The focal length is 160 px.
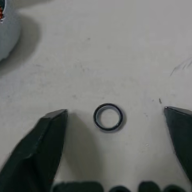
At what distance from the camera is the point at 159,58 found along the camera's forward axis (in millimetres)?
125

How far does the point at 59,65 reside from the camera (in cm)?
13.1

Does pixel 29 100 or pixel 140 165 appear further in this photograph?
pixel 29 100

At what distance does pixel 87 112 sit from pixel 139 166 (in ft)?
0.153

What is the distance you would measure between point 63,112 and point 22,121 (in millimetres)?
39

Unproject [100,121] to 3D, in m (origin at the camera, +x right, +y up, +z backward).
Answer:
(0.003, -0.017, -0.105)

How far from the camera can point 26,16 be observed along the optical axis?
16.4cm

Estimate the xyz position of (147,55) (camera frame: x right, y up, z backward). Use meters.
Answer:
(0.042, 0.033, -0.128)

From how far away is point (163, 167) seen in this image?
3.51 inches

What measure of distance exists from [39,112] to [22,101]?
0.018 m

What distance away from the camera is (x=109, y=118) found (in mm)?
106

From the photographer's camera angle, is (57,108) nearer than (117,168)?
No

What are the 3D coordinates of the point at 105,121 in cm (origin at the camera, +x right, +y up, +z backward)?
(0.7, -1.7, -10.5)

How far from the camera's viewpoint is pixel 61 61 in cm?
13.3

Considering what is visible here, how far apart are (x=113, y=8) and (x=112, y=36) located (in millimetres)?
40

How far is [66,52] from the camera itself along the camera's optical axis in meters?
0.136

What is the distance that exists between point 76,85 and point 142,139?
6.0 cm

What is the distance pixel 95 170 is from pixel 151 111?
0.053m

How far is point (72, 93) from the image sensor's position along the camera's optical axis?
117 millimetres

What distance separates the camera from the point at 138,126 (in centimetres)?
10.2

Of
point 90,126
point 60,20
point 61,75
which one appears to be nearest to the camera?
point 90,126

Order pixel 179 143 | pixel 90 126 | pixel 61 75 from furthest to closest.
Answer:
1. pixel 61 75
2. pixel 90 126
3. pixel 179 143
